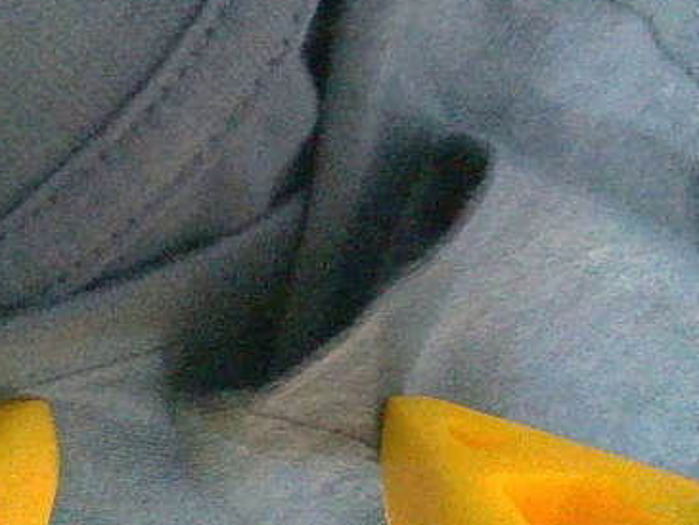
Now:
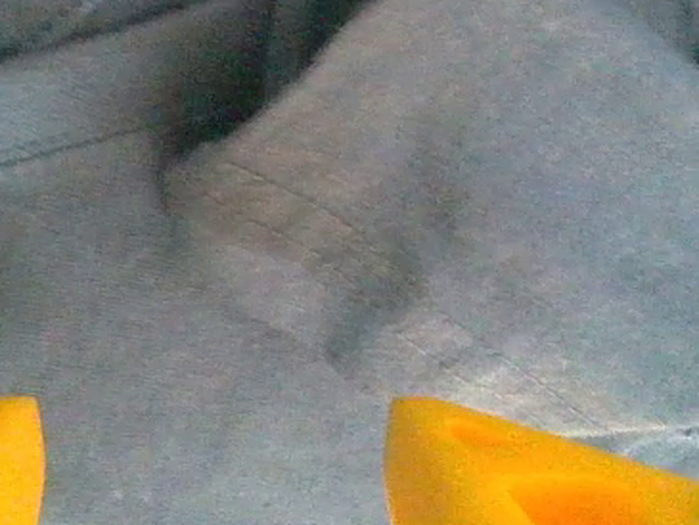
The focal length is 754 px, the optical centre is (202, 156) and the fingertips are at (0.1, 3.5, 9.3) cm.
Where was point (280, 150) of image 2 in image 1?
[310, 396]
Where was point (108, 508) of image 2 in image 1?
out of view
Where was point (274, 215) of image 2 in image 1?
[297, 450]
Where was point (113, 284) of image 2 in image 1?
[113, 497]
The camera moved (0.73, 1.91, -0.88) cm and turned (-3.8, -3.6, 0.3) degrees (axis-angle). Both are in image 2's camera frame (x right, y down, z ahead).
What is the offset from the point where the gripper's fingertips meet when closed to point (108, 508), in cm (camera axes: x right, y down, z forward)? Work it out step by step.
In image 1: out of view, so can't triangulate
Depth by eye ≈ 12.2 cm
Right of the camera = (x - centre x) * depth / focal length = (108 - 202) * 12.2 / 754 = -1.5 cm
Down from the camera = (y - centre y) * depth / focal length = (508 - 156) * 12.2 / 754 = 5.7 cm
From the fingertips = (right, down, depth) - fingertips = (-1.5, 5.7, 12.2) - (0.1, 3.5, 9.3) = (-1.6, 2.2, 2.9) cm
Would the fingertips close on that exact spot? no
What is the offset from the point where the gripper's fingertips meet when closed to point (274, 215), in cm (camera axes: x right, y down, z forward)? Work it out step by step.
In image 1: (297, 450)
Lens distortion: small
With the camera's turn undone = (297, 450) rotated by (3.8, 3.6, -0.3) degrees = (344, 396)
Parallax in y = 396 - 215 = 181 px
Pixels from centre = 396 - 156 = 240 px
Depth = (focal length * move down - pixels from centre * move ahead) / parallax = (754 * 1.91 - 240 * (-0.88)) / 181 = (1440.14 - (-211.2)) / 181 = 1651.34 / 181 = 9.1 cm
Right of the camera = (x - centre x) * depth / focal length = (274 - 202) * 9.1 / 754 = 0.9 cm
Down from the camera = (y - centre y) * depth / focal length = (215 - 156) * 9.1 / 754 = 0.7 cm
From the fingertips = (right, down, depth) - fingertips = (0.9, 0.7, 9.1) - (0.1, 3.5, 9.3) = (0.8, -2.8, -0.2) cm
Would the fingertips close on that exact spot? no
